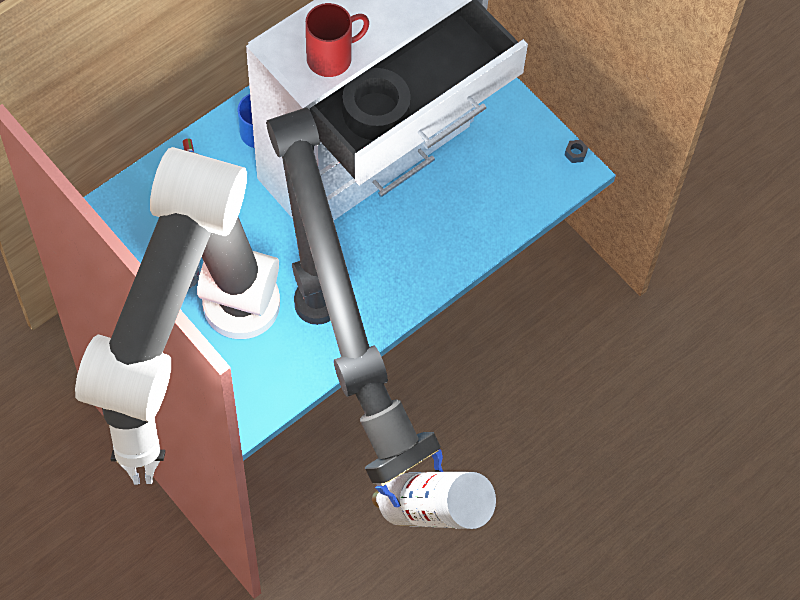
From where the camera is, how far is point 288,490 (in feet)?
13.296

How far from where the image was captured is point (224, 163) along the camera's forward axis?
9.034 ft

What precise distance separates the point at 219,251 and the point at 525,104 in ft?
2.874

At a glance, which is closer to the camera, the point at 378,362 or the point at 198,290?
the point at 378,362

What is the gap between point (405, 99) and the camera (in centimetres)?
310.4

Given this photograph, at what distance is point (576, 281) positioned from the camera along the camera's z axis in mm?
4299

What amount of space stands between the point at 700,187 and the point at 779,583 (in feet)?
3.264

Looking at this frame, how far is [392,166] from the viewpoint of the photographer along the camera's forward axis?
342.0 cm

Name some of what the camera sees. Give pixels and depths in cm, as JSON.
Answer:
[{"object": "mug", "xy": [331, 38], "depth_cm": 307.7}]

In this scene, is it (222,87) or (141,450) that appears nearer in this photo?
(141,450)

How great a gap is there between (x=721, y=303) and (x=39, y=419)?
1.597 meters

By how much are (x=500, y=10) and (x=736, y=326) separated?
93.7 centimetres

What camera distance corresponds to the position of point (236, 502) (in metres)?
3.410

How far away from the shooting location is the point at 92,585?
3945 millimetres

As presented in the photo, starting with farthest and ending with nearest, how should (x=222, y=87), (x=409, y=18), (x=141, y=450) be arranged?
1. (x=222, y=87)
2. (x=409, y=18)
3. (x=141, y=450)

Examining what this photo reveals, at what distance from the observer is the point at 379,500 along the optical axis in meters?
3.021

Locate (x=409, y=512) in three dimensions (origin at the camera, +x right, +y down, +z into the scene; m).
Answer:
(0.015, 0.342, 2.937)

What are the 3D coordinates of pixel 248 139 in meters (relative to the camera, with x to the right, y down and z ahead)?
(-0.289, -0.306, 3.486)
